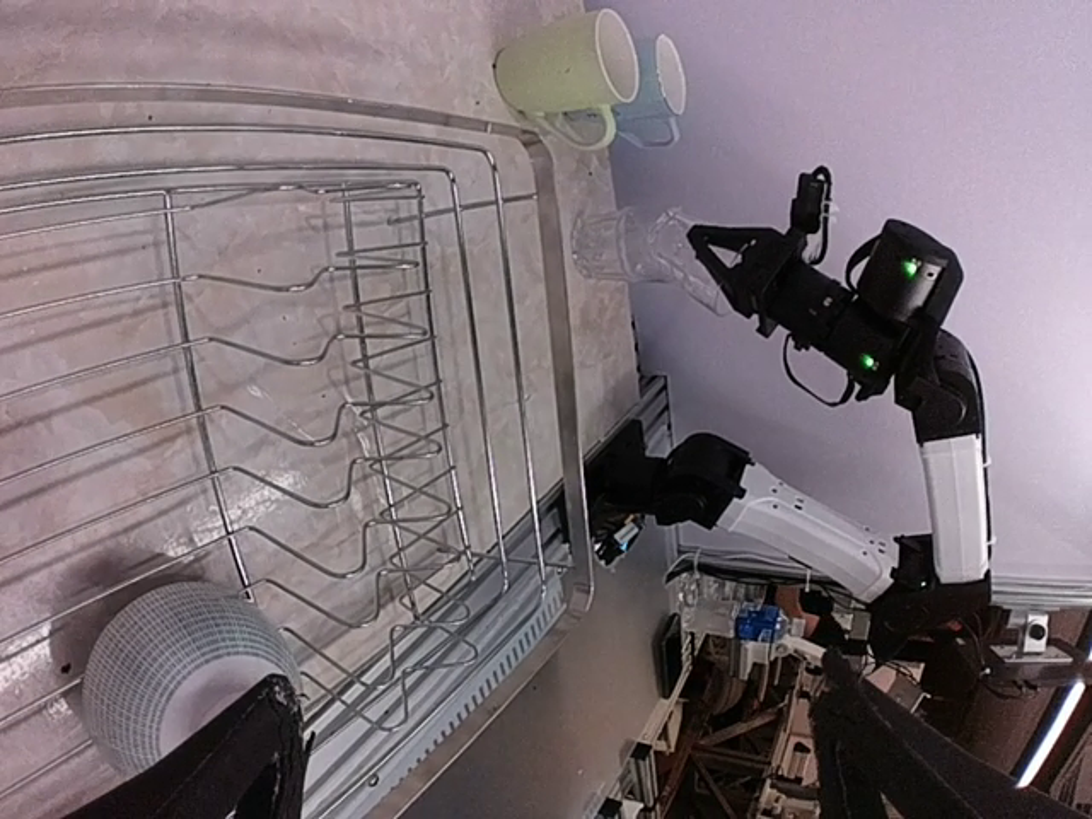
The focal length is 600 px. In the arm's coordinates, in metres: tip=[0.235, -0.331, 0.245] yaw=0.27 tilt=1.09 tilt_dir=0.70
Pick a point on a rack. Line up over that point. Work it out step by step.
Rack: pixel (285, 342)
Going straight down, the gripper lands at: (103, 521)
Offset right in the picture ≈ 0.118 m
Offset up in the picture ≈ 0.075 m
Picture right, in the arm's axes = (cos(yaw), sin(yaw)) = (cos(0.27), sin(0.27)) = (0.964, 0.267)
Picture up, in the arm's axes = (-sin(yaw), cos(yaw)) = (-0.267, 0.964)
Move = offset right × picture right + offset up × picture up = 0.118 × (0.964, 0.267) + 0.075 × (-0.267, 0.964) = (0.094, 0.104) m
New position = tip + move = (0.235, -0.331) + (0.094, 0.104) = (0.329, -0.227) m
Length of the move = √(0.094² + 0.104²) = 0.140 m
Lined up already (within 0.02 m)? 0.140 ≥ 0.02, so no
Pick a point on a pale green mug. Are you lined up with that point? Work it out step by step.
Pale green mug: pixel (570, 67)
Going straight down, the gripper lands at: (103, 521)
Offset right in the picture ≈ 0.307 m
Offset up in the picture ≈ 0.289 m
Picture right, in the arm's axes = (cos(yaw), sin(yaw)) = (cos(0.27), sin(0.27)) = (0.964, 0.267)
Picture up, in the arm's axes = (-sin(yaw), cos(yaw)) = (-0.267, 0.964)
Move = offset right × picture right + offset up × picture up = 0.307 × (0.964, 0.267) + 0.289 × (-0.267, 0.964) = (0.219, 0.361) m
New position = tip + move = (0.235, -0.331) + (0.219, 0.361) = (0.454, 0.030) m
Length of the move = √(0.219² + 0.361²) = 0.422 m
Lined up (within 0.02 m)? 0.422 ≥ 0.02, so no
